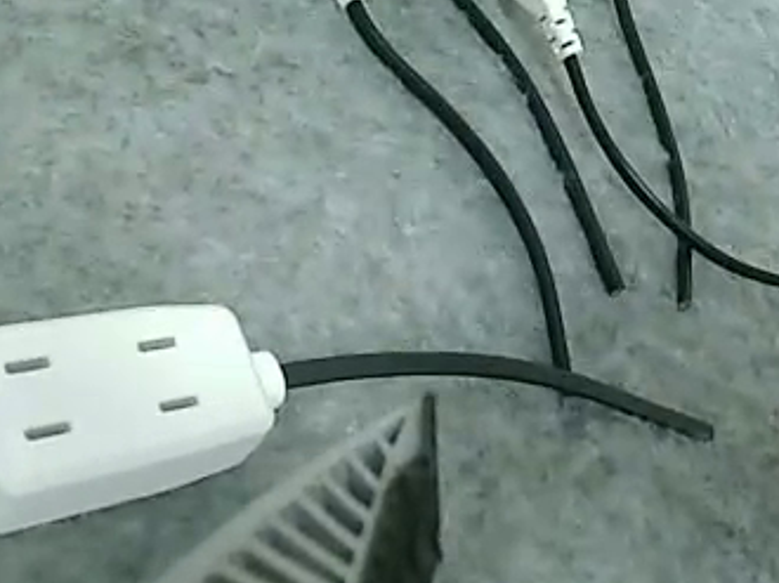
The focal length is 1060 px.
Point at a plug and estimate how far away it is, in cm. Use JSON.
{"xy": [71, 416], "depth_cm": 17.7}
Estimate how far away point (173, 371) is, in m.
0.192
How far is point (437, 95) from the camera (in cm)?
30.0
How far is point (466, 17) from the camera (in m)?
0.335
